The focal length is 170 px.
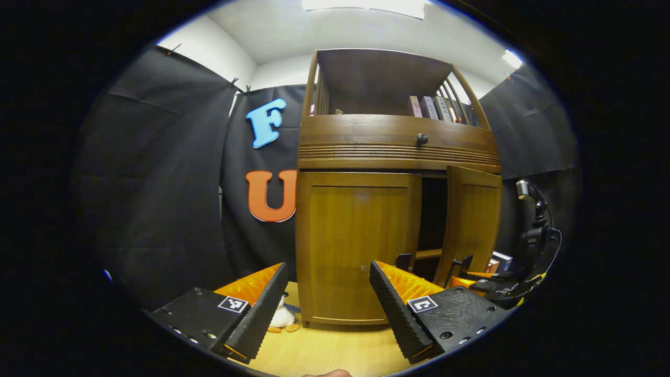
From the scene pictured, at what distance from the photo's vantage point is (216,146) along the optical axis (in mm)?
664

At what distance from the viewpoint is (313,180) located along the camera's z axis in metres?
0.333

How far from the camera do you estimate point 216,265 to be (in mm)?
620

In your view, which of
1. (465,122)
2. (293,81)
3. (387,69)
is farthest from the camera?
(293,81)

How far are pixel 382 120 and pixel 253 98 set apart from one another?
926 millimetres

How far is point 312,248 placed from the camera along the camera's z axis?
0.337 metres

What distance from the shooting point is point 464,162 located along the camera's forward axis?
0.297 meters

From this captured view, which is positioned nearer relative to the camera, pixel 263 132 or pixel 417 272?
pixel 417 272

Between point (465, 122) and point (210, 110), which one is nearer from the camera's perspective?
point (465, 122)

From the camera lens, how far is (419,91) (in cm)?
60.6

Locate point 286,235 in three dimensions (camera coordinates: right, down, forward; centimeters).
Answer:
(-23.0, 24.6, 76.2)

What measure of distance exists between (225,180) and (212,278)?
593 mm

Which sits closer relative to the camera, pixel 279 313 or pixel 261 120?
pixel 279 313

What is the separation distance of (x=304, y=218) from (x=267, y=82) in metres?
1.619

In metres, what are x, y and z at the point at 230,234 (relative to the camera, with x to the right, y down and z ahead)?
(-0.559, 0.269, 0.758)

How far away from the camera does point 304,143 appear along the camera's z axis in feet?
1.104

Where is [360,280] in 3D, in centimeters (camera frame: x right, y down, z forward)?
(6.1, 23.2, 32.8)

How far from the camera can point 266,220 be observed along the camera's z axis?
2.507 ft

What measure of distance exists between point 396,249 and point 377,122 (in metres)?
0.315

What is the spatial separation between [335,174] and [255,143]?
2.175 ft

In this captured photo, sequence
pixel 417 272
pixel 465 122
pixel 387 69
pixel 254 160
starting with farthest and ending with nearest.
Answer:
pixel 254 160 > pixel 387 69 > pixel 465 122 > pixel 417 272

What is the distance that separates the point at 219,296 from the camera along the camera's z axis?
0.204 feet

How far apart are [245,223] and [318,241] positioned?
1.933 feet
